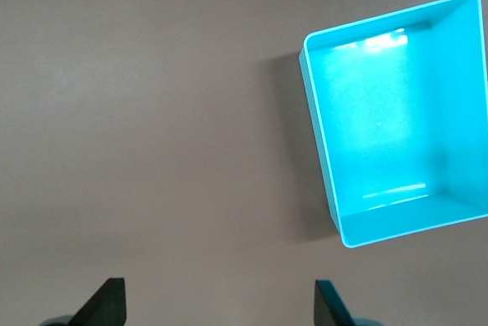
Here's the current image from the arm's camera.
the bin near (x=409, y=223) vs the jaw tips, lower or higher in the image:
higher
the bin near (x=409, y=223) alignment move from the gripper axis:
right 27.4cm, then down 6.5cm
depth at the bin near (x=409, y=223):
50.5cm
